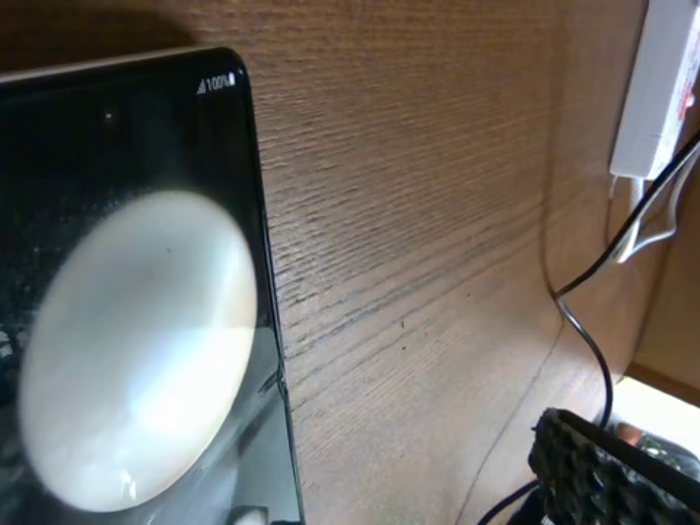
Relative to the camera, is the point at [425, 229] farther off than the point at [327, 232]? Yes or no? Answer: yes
Range to the phone at pixel [76, 293] (centimeters)? Answer: ~7.0 cm
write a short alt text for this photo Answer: device and cables on a wooden surface
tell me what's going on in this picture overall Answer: a dark-screened device lies on a brown wood-grain surface, with a big pale oval showing on its glossy screen. over on the right there's a white box-like thing with cables around it, and a black textured object sits in the bottom corner.
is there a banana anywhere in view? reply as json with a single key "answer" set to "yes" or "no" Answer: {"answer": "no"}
ok so the point at [656, 371] and the point at [410, 463], which one is further away from the camera in this shot Answer: the point at [656, 371]
distance from camera to the point at [514, 137] (centimeters)? Answer: ~20.3 cm
